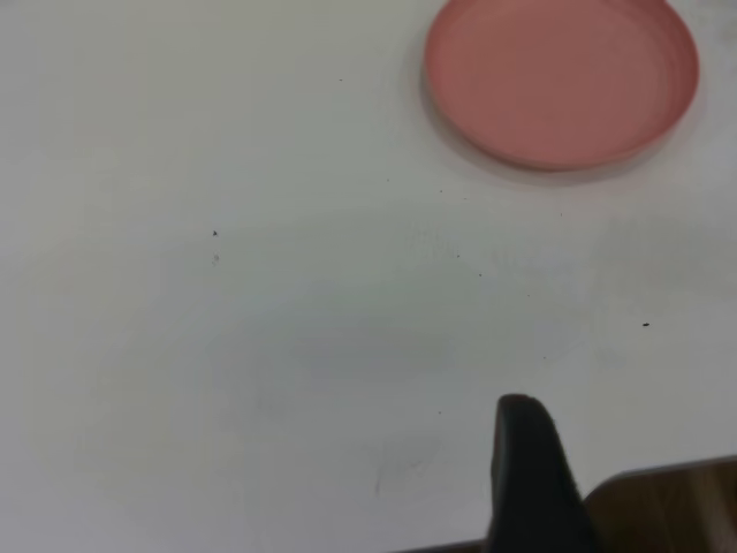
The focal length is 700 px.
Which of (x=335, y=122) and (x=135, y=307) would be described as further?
(x=335, y=122)

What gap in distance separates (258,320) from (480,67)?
26.5cm

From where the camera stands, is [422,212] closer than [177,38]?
Yes

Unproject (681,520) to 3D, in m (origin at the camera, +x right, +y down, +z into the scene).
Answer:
(0.169, 0.131, 0.396)

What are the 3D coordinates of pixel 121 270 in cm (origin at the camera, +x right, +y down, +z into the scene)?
(-17.6, -1.0, 49.0)

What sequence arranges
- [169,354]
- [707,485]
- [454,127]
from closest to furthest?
[707,485] → [169,354] → [454,127]

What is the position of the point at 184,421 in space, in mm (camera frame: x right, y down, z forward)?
(-119, 84, 439)

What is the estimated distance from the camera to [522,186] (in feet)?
1.64

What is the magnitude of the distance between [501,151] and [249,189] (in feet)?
0.60

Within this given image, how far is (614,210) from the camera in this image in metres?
0.49

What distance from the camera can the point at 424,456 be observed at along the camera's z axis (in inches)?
16.53

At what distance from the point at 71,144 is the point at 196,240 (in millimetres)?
136

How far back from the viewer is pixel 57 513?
419 millimetres

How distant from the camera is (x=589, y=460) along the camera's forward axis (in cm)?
41.3

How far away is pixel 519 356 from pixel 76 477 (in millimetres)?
280

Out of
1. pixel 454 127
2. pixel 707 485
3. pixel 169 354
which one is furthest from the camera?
pixel 454 127

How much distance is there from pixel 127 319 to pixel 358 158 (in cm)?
19.8

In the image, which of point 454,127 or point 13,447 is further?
point 454,127

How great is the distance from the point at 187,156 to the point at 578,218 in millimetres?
288

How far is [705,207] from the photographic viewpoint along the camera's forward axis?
48.2 cm

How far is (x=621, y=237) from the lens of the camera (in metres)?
0.48

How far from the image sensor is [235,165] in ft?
1.72

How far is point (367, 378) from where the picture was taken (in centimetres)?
44.3
